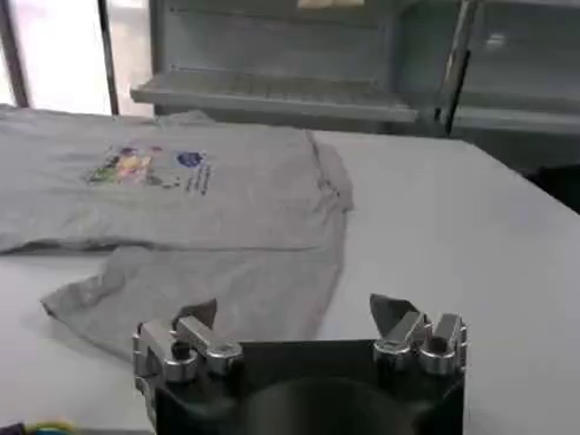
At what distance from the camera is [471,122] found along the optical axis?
1288 millimetres

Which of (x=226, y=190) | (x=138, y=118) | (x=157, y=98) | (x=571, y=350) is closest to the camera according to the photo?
(x=571, y=350)

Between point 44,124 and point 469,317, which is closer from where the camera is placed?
point 469,317

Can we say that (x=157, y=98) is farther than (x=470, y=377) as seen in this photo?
Yes

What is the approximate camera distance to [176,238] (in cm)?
35.9

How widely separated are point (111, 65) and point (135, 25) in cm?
70.2

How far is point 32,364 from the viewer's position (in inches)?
8.98

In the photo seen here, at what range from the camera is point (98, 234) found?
0.351m

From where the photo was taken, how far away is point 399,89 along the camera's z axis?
1.505m

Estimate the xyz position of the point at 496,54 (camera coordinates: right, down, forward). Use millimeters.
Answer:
(813, -637, 1545)

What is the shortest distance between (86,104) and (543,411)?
201.7 cm

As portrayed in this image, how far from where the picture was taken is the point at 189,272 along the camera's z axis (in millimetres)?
318

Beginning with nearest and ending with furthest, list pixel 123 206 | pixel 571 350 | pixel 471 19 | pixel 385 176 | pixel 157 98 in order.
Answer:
pixel 571 350, pixel 123 206, pixel 385 176, pixel 471 19, pixel 157 98

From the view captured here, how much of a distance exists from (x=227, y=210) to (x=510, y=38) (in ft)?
5.220

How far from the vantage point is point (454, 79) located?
3.649 feet

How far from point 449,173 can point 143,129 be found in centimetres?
49.3

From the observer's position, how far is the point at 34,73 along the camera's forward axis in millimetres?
1746

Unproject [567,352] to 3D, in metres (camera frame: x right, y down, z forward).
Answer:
(0.196, 0.095, 0.273)

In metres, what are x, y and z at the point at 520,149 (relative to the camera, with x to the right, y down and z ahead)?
(0.982, -0.289, 1.670)

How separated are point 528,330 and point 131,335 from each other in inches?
11.19

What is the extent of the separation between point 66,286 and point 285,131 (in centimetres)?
49.3

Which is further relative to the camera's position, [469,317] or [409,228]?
[409,228]

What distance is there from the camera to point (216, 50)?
1496mm
